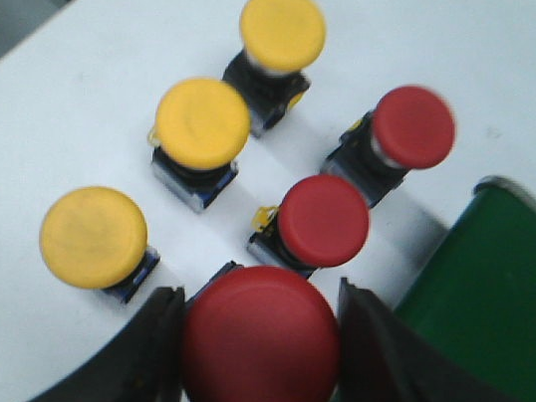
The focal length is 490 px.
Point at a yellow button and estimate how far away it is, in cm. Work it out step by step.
Location: (93, 241)
Edges: (40, 237), (146, 237)
Span in the image = 146 - 40 = 106 px
True span ≈ 3.8 cm
Depth = focal length × true span / span in the image = 490 × 3.8 / 106 = 17.6 cm
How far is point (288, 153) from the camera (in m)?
0.285
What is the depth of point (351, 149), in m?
0.249
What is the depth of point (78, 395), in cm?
7.3
